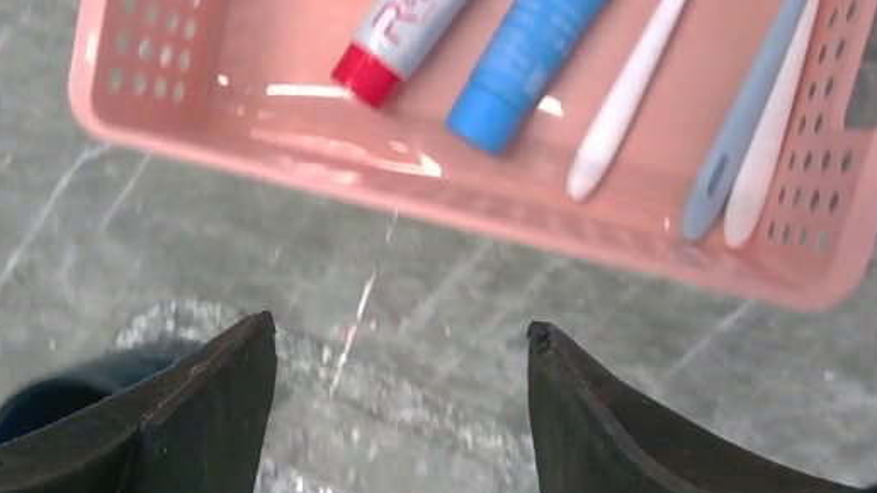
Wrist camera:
Prompt: Suppose a camera move to centre the grey-blue brush at (x=779, y=24) is too small. Which side of centre will the grey-blue brush at (x=779, y=24) still be on, left or right?
Response: Right

Prompt: To push the grey-blue brush at (x=779, y=24) toward the gripper, which side of it should your hand go on, right or left, as seen from the camera?
Response: Right

